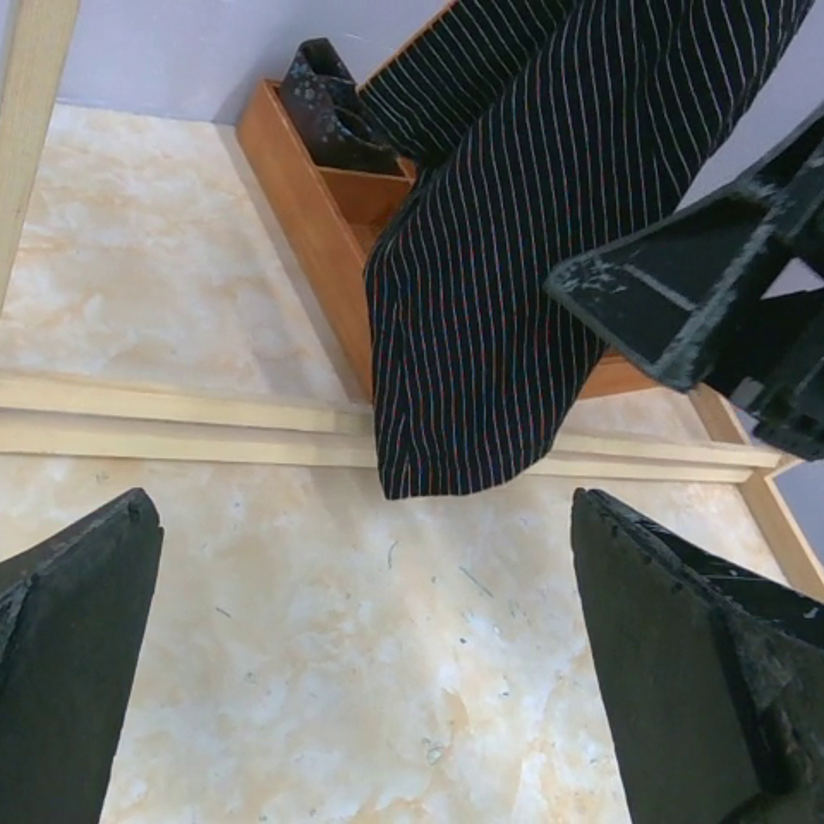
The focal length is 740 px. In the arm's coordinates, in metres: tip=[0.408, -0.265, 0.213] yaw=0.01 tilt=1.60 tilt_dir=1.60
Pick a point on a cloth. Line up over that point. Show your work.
Cloth: pixel (557, 103)
Going straight down, the gripper lands at: (124, 768)
Error right in the picture ≈ 0.063 m
Error up in the picture ≈ 0.180 m
Picture right, in the arm's axes = (cos(yaw), sin(yaw)) = (cos(0.01), sin(0.01)) = (1.000, 0.010)
Picture up, in the arm's axes = (-sin(yaw), cos(yaw)) = (-0.010, 1.000)
Move = error right × picture right + error up × picture up = 0.063 × (1.000, 0.010) + 0.180 × (-0.010, 1.000) = (0.061, 0.181) m
Target = tip + move = (0.408, -0.265) + (0.061, 0.181) = (0.469, -0.084) m
Distance to move = √(0.061² + 0.181²) = 0.191 m
Lined up before the move (within 0.02 m)? 0.191 ≥ 0.02, so no
